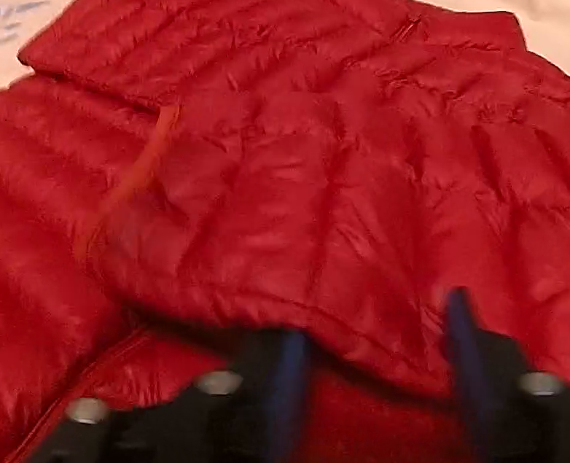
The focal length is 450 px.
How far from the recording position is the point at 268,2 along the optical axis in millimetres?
291

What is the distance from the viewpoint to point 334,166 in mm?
166

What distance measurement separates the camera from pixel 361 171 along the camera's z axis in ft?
0.53

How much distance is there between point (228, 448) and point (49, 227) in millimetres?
136

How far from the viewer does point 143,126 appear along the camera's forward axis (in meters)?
0.22

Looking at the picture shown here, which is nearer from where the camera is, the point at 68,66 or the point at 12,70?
the point at 68,66

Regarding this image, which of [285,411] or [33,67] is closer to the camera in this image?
[285,411]

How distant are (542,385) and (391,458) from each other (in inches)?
2.40

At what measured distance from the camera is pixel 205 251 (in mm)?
139

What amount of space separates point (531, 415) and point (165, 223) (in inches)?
4.80

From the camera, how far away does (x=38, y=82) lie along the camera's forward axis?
0.25 m

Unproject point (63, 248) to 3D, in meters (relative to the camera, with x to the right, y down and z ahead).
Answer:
(-0.089, 0.009, 0.164)

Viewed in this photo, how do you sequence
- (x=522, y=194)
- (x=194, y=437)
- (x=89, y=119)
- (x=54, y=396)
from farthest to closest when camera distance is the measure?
(x=89, y=119) > (x=522, y=194) > (x=54, y=396) > (x=194, y=437)

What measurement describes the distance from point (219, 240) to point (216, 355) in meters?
0.04

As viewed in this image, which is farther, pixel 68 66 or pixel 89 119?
pixel 68 66

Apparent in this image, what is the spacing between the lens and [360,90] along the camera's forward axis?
21.9cm

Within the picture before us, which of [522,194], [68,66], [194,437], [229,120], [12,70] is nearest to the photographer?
[194,437]

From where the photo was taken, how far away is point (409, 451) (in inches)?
4.72

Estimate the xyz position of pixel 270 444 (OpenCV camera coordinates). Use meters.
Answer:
(-0.004, 0.039, 0.077)

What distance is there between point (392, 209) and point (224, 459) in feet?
0.34

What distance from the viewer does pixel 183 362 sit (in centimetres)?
13.8

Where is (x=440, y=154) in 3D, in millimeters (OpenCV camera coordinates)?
(63, -31, 173)

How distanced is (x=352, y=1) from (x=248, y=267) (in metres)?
0.29
